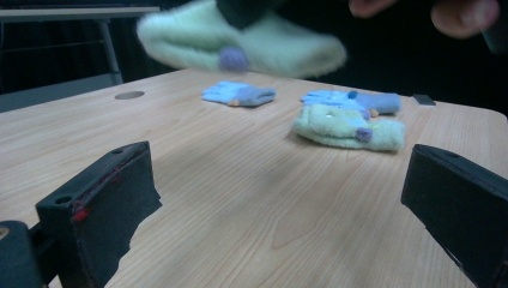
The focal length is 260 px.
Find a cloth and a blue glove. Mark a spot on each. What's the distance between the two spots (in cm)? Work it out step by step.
Cloth: pixel (186, 34), depth ≈ 14.4 cm
Blue glove: pixel (230, 93), depth ≈ 42.2 cm
Difference in the image plane ≈ 2.2 cm
Depth difference = 42.2 - 14.4 = 27.8 cm
Total distance = √(difference in the image plane² + depth difference²) = √(2.2² + 27.8²) = 27.9 cm
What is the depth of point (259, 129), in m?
0.320
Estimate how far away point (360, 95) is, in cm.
37.9
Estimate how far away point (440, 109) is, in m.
0.368
